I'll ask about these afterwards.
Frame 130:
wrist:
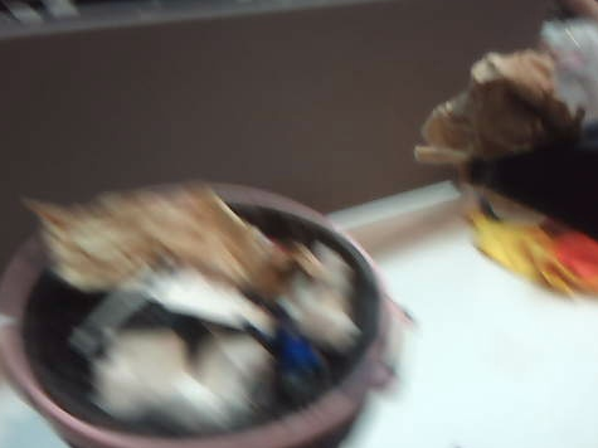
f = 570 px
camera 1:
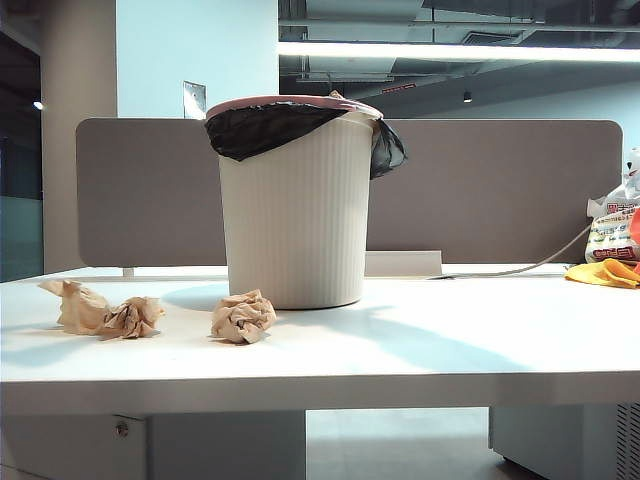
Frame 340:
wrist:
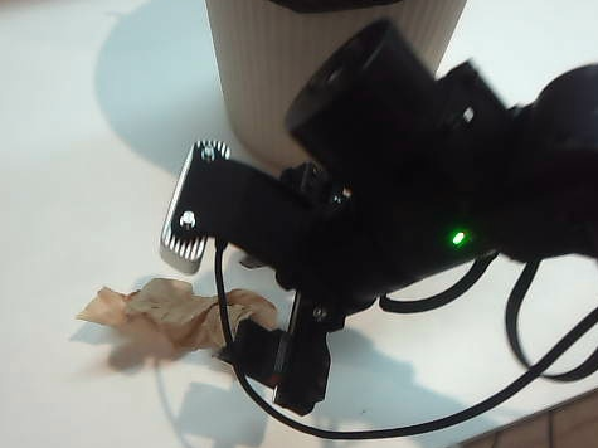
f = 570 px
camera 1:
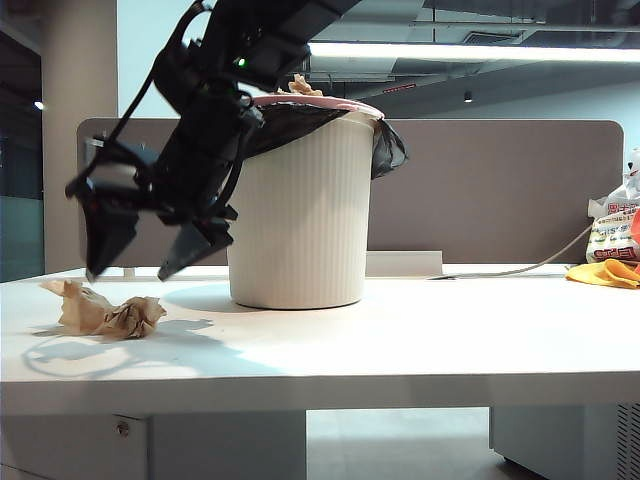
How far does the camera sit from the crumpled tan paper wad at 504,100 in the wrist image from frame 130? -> 21.1 centimetres
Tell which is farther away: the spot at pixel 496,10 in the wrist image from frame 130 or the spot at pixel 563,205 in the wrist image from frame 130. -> The spot at pixel 496,10 in the wrist image from frame 130
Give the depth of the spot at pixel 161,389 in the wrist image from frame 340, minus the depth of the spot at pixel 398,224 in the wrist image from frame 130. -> -53.0 centimetres
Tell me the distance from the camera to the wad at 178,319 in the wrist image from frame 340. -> 42.7 centimetres
